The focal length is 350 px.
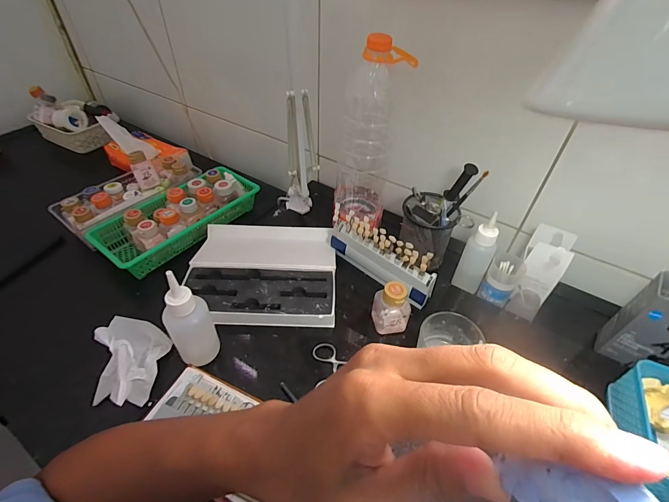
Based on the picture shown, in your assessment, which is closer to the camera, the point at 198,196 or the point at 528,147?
the point at 528,147

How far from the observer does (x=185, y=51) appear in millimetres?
794

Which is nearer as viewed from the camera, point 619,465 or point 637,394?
point 619,465

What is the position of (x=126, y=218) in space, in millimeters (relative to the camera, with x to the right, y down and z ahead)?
(-362, -57, 610)

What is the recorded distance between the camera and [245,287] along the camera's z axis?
19.52 inches

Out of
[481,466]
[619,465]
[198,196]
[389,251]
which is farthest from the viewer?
[198,196]

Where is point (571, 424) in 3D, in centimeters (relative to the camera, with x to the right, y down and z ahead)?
(6.6, 4.8, 9.7)

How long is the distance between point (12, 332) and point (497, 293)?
2.858 feet

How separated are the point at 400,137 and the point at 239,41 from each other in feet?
1.81

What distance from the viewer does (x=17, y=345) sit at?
69.4 centimetres

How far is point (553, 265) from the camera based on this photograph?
47.6 cm

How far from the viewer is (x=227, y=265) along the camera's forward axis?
516mm

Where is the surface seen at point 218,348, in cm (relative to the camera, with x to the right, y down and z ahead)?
(-14.2, 11.9, 43.0)

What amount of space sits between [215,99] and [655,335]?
0.95 meters

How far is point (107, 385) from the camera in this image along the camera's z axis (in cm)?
39.7

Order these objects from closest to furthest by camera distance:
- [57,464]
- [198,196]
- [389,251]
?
[57,464], [389,251], [198,196]

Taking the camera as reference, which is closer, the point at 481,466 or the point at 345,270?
the point at 481,466

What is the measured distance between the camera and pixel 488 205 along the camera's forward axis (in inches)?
23.70

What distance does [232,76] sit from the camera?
88.3 centimetres

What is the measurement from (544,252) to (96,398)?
57.8 centimetres

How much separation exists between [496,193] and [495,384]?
0.54m

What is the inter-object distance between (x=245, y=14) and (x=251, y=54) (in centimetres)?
8.3

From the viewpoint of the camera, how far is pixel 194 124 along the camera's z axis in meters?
0.87
